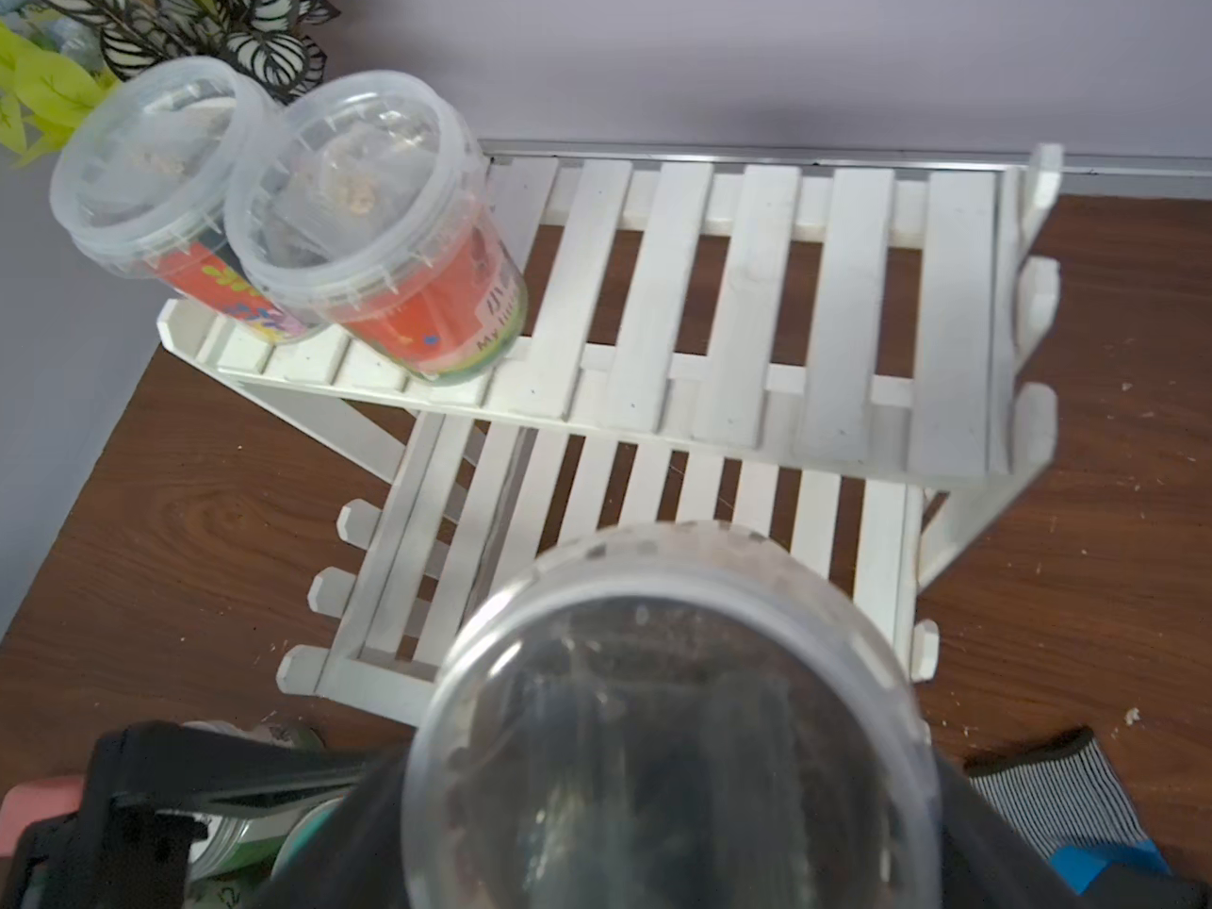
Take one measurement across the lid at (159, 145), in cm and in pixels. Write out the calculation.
Physical size ≈ 6.9 cm
Edges: (102, 261), (204, 57)
Apparent size = sqrt((204 - 102)^2 + (261 - 57)^2) = 228 px
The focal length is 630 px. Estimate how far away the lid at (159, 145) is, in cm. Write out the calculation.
Depth = focal length * physical size / apparent size = 630 * 6.9 / 228 = 19.1 cm
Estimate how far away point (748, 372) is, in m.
0.207
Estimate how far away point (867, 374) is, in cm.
19.7
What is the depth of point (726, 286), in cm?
22.2
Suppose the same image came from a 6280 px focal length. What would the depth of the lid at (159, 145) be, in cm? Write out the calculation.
Depth = focal length * physical size / apparent size = 6280 * 6.9 / 228 = 190.1 cm
